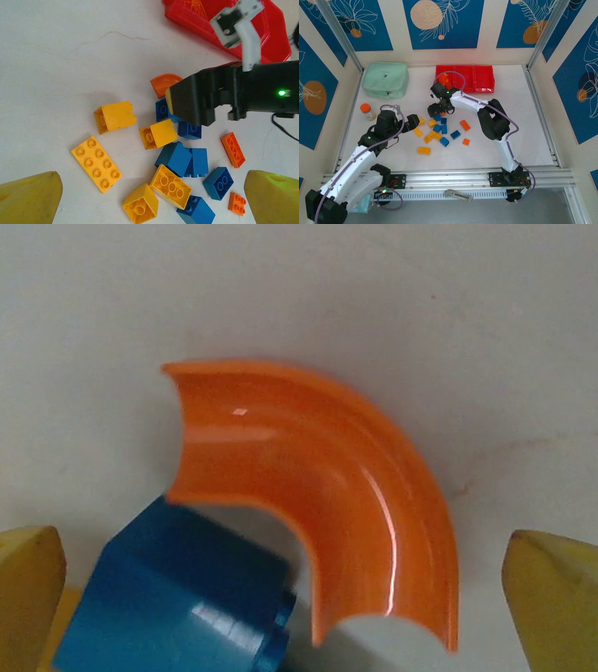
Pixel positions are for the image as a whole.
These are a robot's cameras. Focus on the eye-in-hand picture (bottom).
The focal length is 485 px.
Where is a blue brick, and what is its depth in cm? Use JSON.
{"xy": [176, 593], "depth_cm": 9.6}
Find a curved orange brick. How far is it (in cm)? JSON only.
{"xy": [317, 477], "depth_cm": 10.7}
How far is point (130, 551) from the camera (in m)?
0.099
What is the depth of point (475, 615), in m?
0.119
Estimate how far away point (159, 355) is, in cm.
12.5
